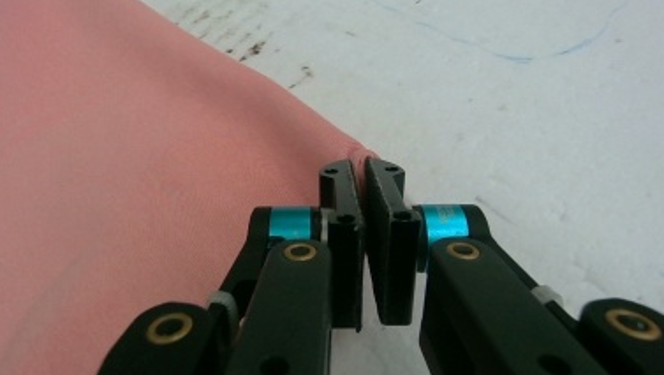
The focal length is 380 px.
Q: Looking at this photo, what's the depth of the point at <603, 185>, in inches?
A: The distance from the camera to the point at <603, 185> is 5.1 in.
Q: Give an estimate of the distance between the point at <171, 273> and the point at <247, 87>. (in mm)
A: The actual distance between the point at <171, 273> and the point at <247, 87> is close to 81 mm.
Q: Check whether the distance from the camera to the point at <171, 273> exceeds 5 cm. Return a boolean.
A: True
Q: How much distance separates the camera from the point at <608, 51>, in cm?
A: The estimated depth of the point at <608, 51> from the camera is 15.9 cm.
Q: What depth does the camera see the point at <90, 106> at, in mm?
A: The range from the camera to the point at <90, 106> is 170 mm.
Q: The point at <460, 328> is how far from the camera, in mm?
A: The camera sees the point at <460, 328> at a depth of 61 mm.
